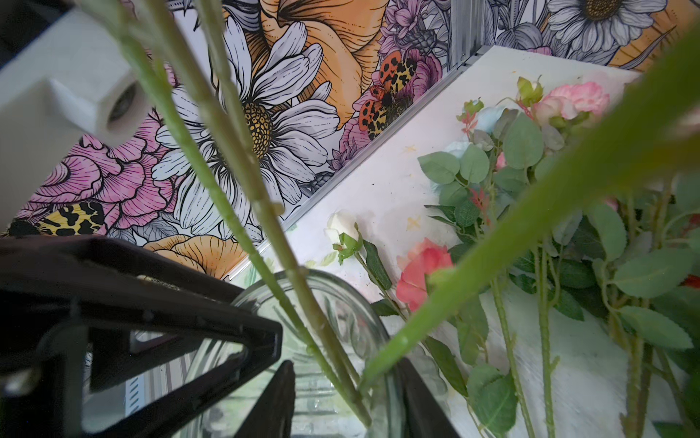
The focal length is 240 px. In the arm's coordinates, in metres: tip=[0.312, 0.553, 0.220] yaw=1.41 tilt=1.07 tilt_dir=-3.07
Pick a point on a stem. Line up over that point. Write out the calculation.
Stem: at (514, 368)
Where the gripper would land: (419, 385)
Error right in the picture ≈ 0.086 m
Error up in the picture ≈ 0.012 m
Picture right, in the arm's axes = (cos(yaw), sin(yaw)) = (cos(1.41), sin(1.41)) = (0.160, 0.987)
Picture up, in the arm's axes = (-sin(yaw), cos(yaw)) = (-0.987, 0.160)
Move = error right · picture right + error up · picture up = 0.086 · (0.160, 0.987) + 0.012 · (-0.987, 0.160) = (0.002, 0.087) m
Target = tip + move = (0.312, 0.553) + (0.002, 0.087) = (0.314, 0.640) m
Distance to move = √(0.002² + 0.087²) = 0.087 m
Lined up before moving (within 0.02 m)? 0.087 ≥ 0.02, so no
